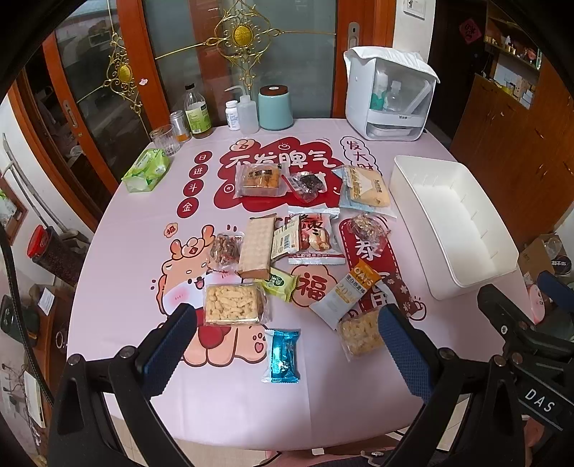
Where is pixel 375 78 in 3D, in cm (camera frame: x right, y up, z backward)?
(25.6, 46.5, -45.6)

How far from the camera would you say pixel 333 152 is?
571 millimetres

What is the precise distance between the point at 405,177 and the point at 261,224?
303mm

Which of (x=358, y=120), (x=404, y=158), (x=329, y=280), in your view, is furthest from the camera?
(x=358, y=120)

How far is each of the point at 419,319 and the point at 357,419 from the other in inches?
7.64

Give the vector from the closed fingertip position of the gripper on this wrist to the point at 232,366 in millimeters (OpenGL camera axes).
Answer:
(-80, -152, -161)

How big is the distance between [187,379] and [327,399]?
0.712 feet

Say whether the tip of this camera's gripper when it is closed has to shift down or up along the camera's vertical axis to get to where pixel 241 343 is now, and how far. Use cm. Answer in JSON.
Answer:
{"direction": "down", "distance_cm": 11.9}

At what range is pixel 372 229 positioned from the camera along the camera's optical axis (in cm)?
38.6

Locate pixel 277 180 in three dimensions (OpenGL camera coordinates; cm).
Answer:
(-1.6, 13.3, -45.5)

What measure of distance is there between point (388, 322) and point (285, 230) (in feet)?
0.954

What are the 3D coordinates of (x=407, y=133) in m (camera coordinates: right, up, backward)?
(0.409, 0.369, -0.588)

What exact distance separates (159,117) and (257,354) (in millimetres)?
820

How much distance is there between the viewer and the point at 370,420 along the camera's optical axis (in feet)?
0.764

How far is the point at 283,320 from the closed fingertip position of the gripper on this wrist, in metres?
0.218

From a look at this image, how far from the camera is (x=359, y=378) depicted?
0.273 m

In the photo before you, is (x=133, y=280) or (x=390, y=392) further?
(x=133, y=280)

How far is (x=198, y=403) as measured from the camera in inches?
10.03

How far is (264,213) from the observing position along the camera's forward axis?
45.2 centimetres

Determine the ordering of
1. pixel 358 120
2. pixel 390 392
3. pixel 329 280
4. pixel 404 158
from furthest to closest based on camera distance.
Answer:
pixel 358 120, pixel 404 158, pixel 329 280, pixel 390 392

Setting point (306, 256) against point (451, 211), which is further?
point (451, 211)

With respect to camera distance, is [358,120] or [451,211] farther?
[358,120]

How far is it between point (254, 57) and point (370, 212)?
0.604m

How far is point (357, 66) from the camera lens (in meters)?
0.450

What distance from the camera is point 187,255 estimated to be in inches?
15.84

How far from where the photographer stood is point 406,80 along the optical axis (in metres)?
0.441

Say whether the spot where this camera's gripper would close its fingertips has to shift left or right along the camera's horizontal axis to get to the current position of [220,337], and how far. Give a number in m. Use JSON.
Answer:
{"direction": "left", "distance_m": 0.102}
